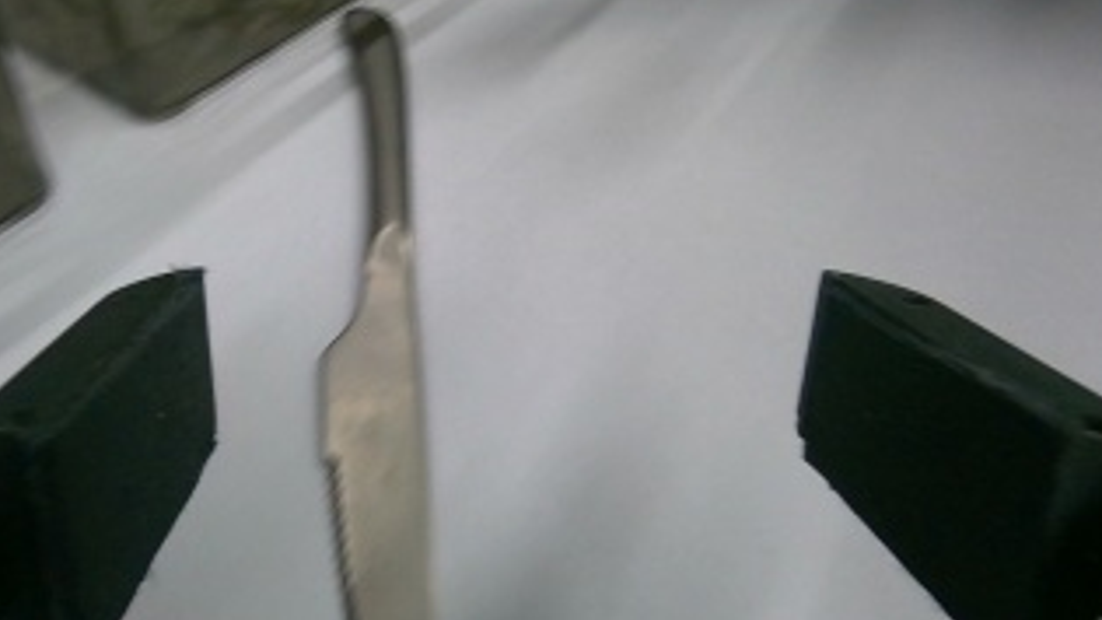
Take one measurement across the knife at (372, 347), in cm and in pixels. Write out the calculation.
True size ≈ 2.0 cm
Opposite edges: (328, 350), (419, 345)
Size in pixels = √((419 − 328)² + (350 − 345)²) = 91 px
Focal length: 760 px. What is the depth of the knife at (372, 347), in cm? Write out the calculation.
Depth = focal length × true size ÷ size in pixels = 760 × 2.0 ÷ 91 = 16.7 cm
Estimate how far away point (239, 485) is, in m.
0.15
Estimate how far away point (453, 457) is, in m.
0.16
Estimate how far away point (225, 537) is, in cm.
14.1
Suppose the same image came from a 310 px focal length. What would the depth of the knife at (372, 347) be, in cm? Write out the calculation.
Depth = focal length × true size ÷ size in pixels = 310 × 2.0 ÷ 91 = 6.8 cm
